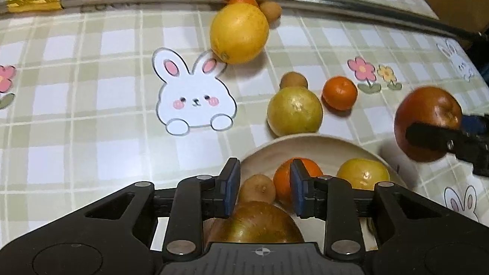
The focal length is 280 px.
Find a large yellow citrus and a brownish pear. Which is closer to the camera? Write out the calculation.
Large yellow citrus: pixel (239, 32), depth ~ 24.2 cm
Brownish pear: pixel (255, 224), depth ~ 13.5 cm
Comparison: 13.5 < 24.2
Answer: brownish pear
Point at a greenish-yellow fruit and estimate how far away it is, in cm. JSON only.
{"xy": [295, 111], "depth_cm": 22.2}
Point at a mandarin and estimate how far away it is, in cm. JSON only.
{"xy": [282, 177], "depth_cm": 19.4}
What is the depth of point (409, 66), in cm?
37.3
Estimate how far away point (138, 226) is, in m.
0.073
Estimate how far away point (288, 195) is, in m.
0.188
